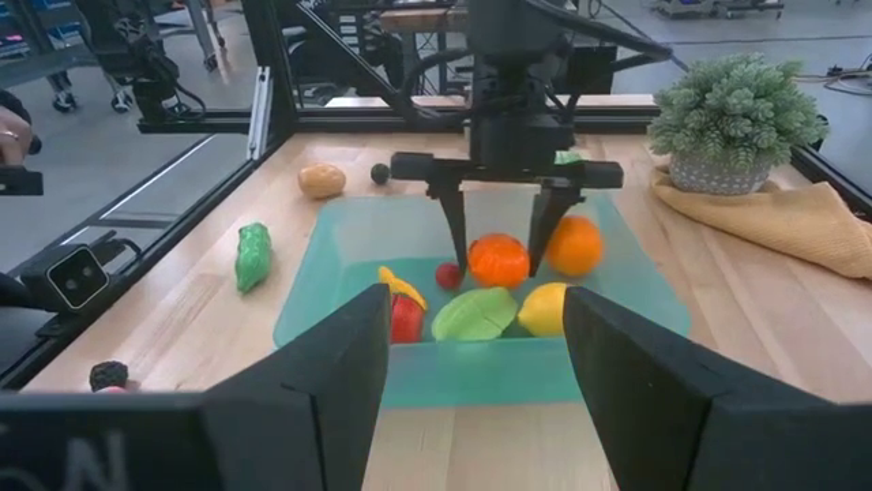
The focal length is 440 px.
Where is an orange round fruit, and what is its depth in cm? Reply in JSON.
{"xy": [574, 253], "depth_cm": 36.9}
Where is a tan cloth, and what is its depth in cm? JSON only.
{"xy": [800, 222], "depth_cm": 40.4}
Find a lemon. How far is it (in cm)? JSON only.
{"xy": [540, 315], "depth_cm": 31.8}
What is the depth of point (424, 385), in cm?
27.6
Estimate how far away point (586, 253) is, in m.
0.368
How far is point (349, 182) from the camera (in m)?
0.584
